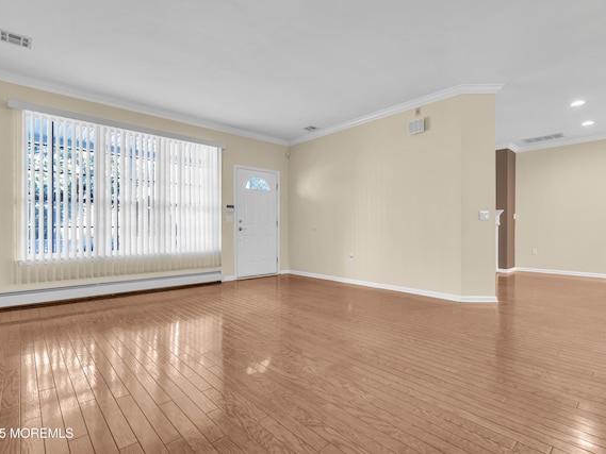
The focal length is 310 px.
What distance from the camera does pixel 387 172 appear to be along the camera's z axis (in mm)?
5330

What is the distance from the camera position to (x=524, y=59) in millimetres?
3578

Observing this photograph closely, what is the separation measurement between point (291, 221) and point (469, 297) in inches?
159

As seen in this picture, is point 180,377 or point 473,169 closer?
point 180,377

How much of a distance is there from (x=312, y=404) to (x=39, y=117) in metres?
5.06

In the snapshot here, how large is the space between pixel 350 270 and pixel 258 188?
263 cm

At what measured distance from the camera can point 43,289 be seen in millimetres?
4247

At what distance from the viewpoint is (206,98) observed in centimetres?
480

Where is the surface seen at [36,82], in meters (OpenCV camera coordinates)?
(-3.57, -1.94, 4.24)

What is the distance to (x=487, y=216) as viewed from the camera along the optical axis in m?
4.32

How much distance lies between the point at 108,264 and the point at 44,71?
2.69 meters

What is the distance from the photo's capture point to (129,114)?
5029 millimetres

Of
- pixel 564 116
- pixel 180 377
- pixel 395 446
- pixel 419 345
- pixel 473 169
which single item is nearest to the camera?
pixel 395 446

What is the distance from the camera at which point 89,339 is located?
3.00 metres

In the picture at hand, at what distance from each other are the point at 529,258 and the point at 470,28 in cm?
644

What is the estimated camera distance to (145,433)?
1617 mm

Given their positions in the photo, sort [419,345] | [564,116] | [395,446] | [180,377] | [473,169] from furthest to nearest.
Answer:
[564,116] → [473,169] → [419,345] → [180,377] → [395,446]

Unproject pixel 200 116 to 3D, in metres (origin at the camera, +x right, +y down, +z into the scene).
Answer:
(-1.82, -1.98, 5.60)

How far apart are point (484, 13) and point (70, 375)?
450 centimetres

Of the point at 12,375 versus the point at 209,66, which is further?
the point at 209,66

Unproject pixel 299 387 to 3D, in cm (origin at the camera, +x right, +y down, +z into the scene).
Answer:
(-2, 107, 208)

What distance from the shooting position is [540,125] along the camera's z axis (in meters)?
5.99
